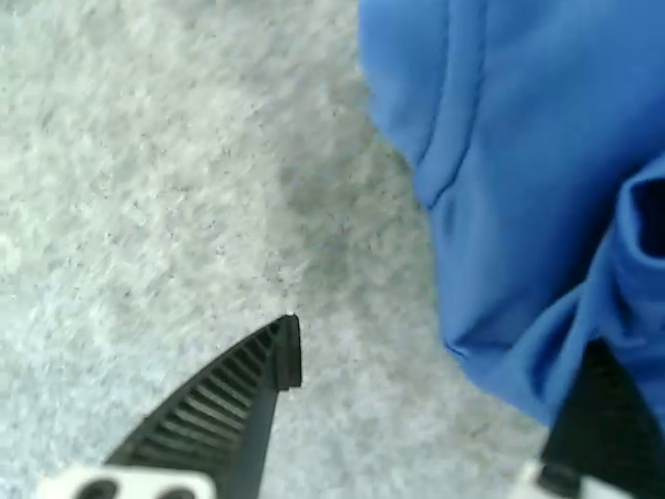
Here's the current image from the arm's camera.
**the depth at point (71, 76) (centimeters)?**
14.1 centimeters

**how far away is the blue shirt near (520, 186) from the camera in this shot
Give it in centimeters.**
10.0 centimeters

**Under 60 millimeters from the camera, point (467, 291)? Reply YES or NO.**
NO

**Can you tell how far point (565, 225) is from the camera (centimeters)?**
9.9 centimeters

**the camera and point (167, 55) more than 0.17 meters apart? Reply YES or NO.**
NO

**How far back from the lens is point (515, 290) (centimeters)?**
10.7 centimeters

